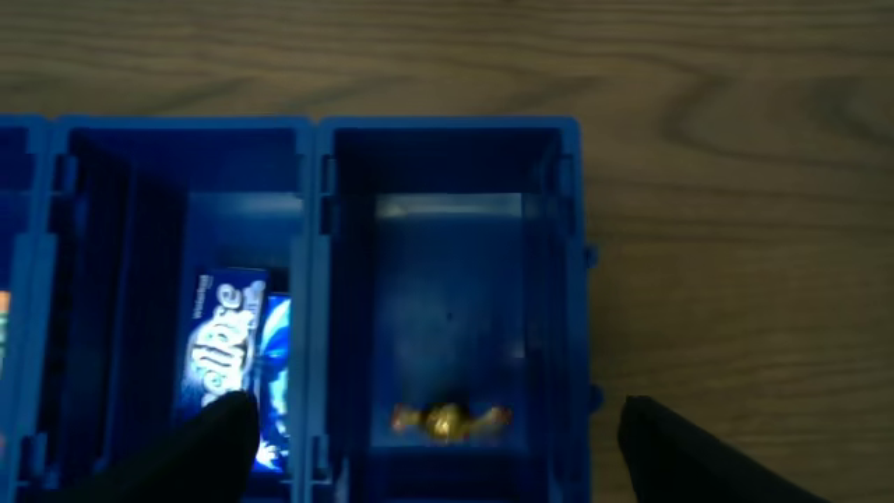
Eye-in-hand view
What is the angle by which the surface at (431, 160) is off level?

86 degrees

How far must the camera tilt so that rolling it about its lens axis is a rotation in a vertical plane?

82 degrees

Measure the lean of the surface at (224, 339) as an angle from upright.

80 degrees

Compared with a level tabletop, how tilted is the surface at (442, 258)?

3 degrees

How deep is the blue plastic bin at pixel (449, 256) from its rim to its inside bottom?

8 centimetres

